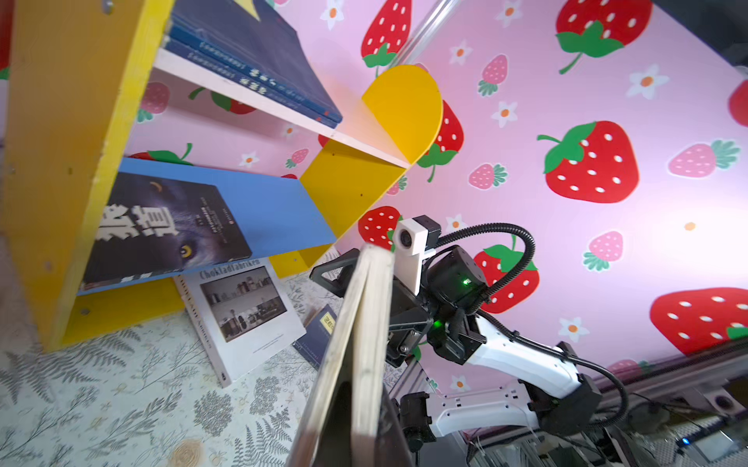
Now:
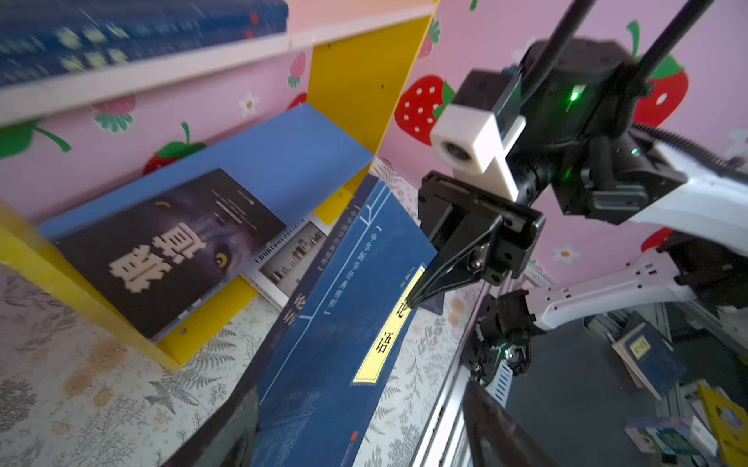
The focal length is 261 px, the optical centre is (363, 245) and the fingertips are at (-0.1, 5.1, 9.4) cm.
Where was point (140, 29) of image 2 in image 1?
[281, 87]
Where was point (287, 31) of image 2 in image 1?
[334, 128]
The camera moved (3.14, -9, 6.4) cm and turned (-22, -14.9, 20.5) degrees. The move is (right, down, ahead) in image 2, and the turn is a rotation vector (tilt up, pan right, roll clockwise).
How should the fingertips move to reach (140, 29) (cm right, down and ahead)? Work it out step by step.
Match in image 1: (281, 87)
Lens distortion: small, but non-square pixels can throw off triangulation
Depth by eye: about 12.6 cm
Right of the camera: about -10.7 cm
Down from the camera: about -9.8 cm
From the fingertips = (right, down, depth) - fingertips = (-10.7, -9.8, 12.6) - (-0.1, 5.1, 9.4) = (-10.6, -14.9, 3.2) cm
Between the fingers? no
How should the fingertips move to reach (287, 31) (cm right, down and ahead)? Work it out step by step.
Match in image 1: (334, 128)
Lens distortion: small, but non-square pixels can throw off triangulation
Depth by eye: about 19.9 cm
Right of the camera: about -5.8 cm
Down from the camera: about -15.3 cm
From the fingertips = (right, down, depth) - fingertips = (-5.8, -15.3, 19.9) - (-0.1, 5.1, 9.4) = (-5.7, -20.4, 10.5) cm
Between the fingers? no
